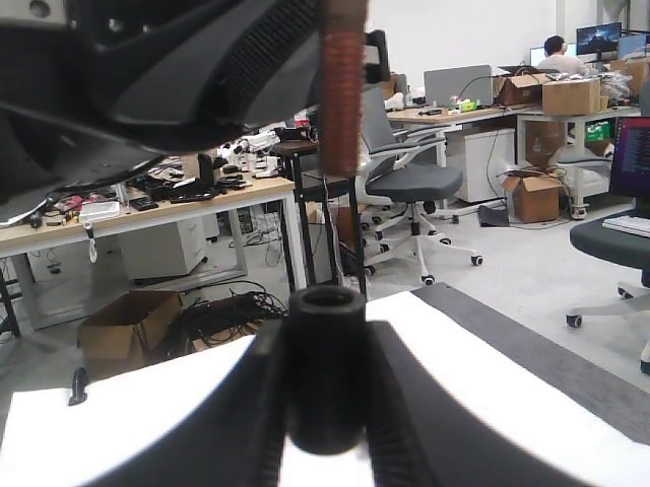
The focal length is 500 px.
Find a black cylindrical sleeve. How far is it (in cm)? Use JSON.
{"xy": [326, 379], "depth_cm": 10.7}
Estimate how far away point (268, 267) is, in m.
3.058
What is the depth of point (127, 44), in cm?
12.4
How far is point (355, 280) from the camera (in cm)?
266.1
